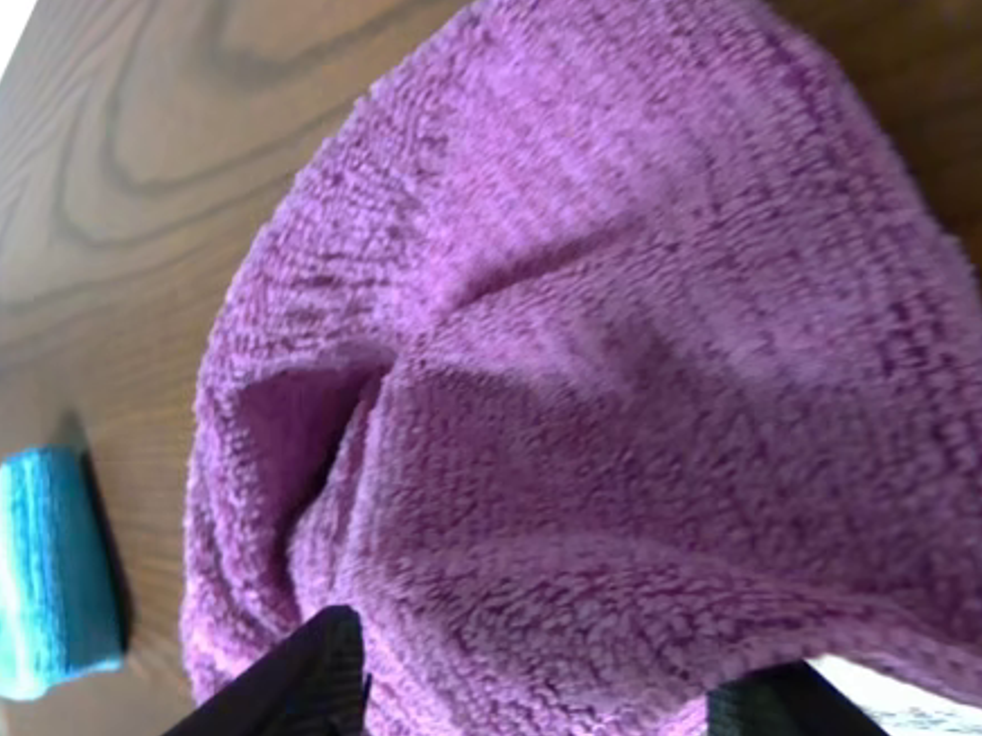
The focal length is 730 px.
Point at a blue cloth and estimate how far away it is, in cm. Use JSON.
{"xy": [50, 631], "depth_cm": 37.3}
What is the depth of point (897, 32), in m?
0.104
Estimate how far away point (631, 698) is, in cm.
8.5
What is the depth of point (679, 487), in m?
0.112
